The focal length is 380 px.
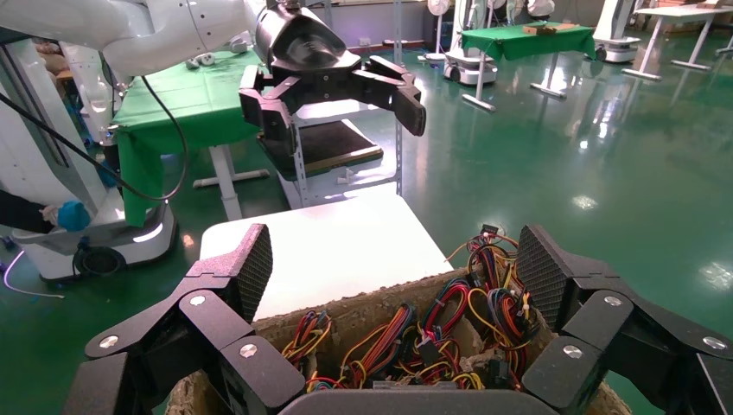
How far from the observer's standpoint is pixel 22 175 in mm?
1375

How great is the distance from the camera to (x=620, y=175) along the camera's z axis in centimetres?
247.1

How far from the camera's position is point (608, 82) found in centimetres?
422.2

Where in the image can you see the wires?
(432, 334)

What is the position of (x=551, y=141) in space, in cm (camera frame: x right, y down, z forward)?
(142.9, -55.3, 294.4)

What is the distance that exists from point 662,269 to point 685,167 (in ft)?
4.114

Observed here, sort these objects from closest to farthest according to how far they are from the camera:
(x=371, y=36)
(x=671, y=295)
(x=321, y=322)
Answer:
1. (x=321, y=322)
2. (x=671, y=295)
3. (x=371, y=36)

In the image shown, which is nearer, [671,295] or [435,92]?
[671,295]

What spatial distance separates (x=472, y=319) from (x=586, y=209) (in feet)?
6.726

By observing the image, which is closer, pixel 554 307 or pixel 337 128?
pixel 554 307

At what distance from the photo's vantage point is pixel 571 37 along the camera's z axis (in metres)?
3.159

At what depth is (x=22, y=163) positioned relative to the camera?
135.5cm

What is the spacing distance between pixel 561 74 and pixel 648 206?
9.746 ft

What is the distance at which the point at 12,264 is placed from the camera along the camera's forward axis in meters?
1.854

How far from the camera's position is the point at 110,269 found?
5.713 feet

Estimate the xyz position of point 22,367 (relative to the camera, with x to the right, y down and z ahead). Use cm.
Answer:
(-129.0, 57.7, 139.2)

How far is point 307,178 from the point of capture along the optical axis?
1760 millimetres

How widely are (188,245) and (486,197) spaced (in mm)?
1704
